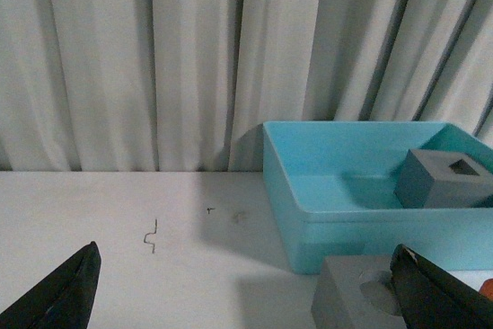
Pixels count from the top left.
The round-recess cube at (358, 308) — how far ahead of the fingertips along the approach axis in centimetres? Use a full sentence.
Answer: Moving straight along its axis, the tool tip reaches the level of the round-recess cube at (358, 308) after 12.4 cm.
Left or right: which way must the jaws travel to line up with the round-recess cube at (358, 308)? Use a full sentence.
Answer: Relative to the gripper, the round-recess cube at (358, 308) is on the right.
